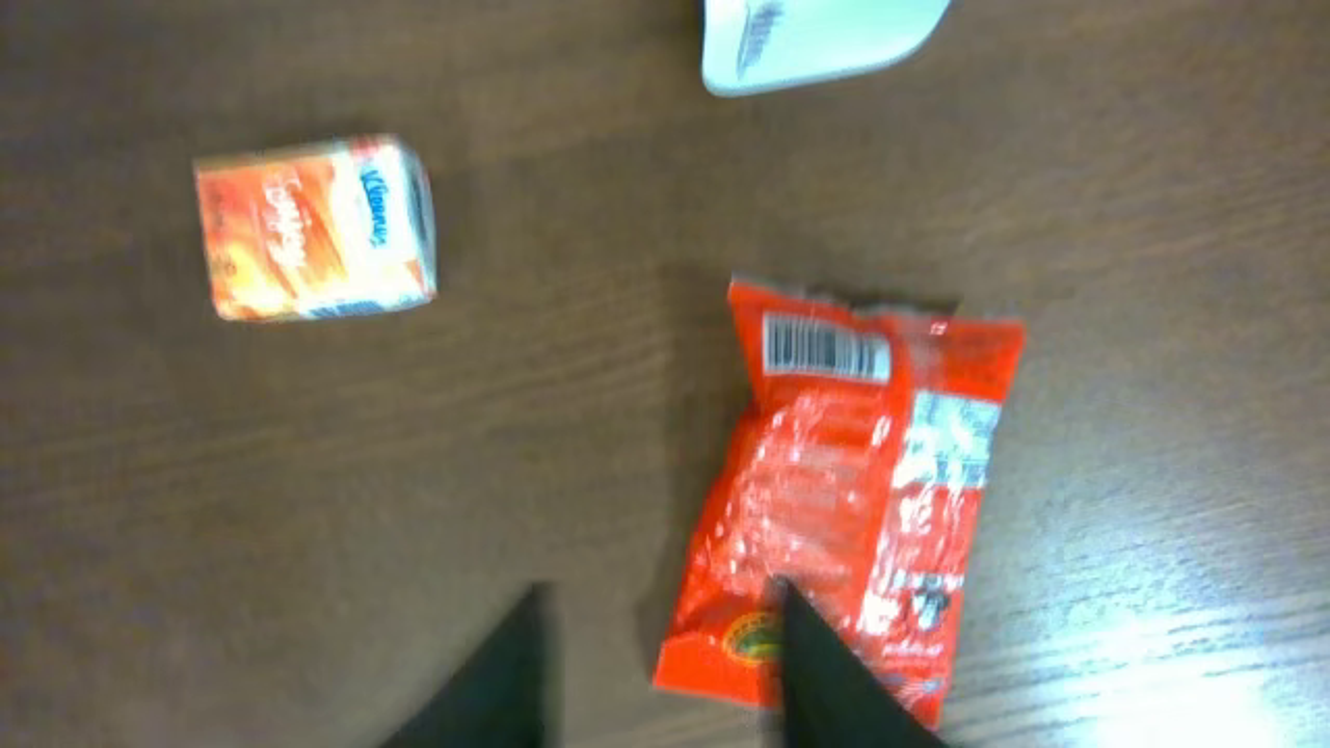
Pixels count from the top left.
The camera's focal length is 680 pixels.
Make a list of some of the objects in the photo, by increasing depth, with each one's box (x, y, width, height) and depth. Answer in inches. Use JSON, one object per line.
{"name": "red snack bag", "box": [655, 283, 370, 444], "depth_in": 9.1}
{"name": "orange and white box", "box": [195, 135, 241, 185], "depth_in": 9.2}

